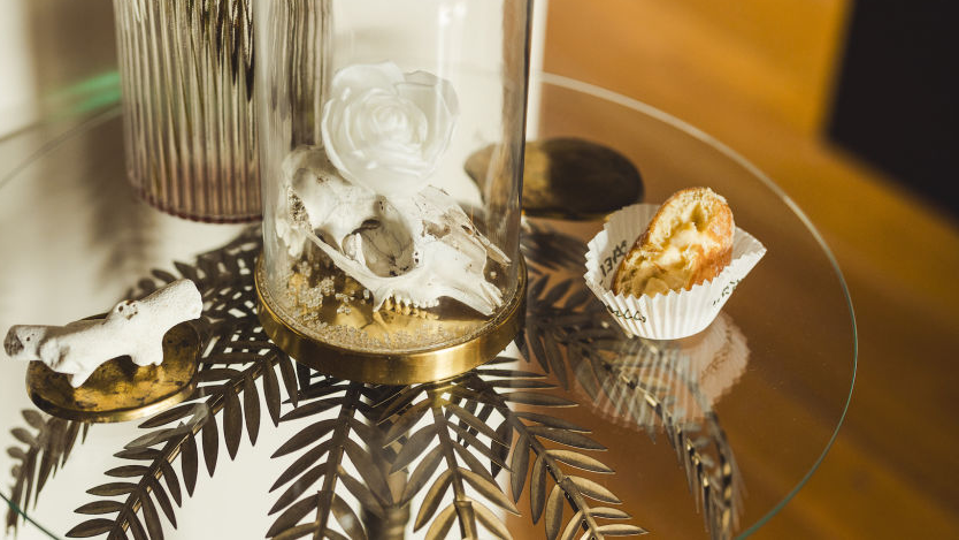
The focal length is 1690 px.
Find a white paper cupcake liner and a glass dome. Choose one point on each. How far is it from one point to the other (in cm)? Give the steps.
White paper cupcake liner: at (673, 303), depth: about 74.0 cm
Glass dome: at (393, 100), depth: about 71.6 cm
Offset in the image plane: about 15.1 cm
Depth offset = 74.0 - 71.6 = 2.4 cm
Distance = sqrt(offset in the image plane^2 + depth offset^2) = sqrt(15.1^2 + 2.4^2) = 15.3 cm
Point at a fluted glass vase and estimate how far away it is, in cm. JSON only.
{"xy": [194, 1], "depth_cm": 76.3}
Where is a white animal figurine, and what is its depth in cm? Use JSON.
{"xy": [109, 333], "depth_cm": 70.3}
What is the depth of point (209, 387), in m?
0.72
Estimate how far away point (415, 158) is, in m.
0.71
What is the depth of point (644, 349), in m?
0.75
